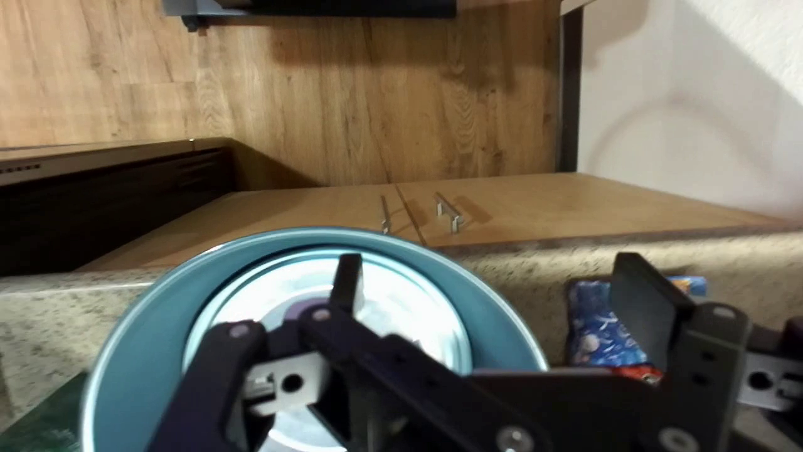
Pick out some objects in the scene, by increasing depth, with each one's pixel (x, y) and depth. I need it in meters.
1. teal bowl: [137, 371]; 0.299 m
2. blue snack packet: [596, 337]; 0.422 m
3. wooden cabinet: [505, 209]; 0.710 m
4. wooden cabinet: [231, 216]; 0.775 m

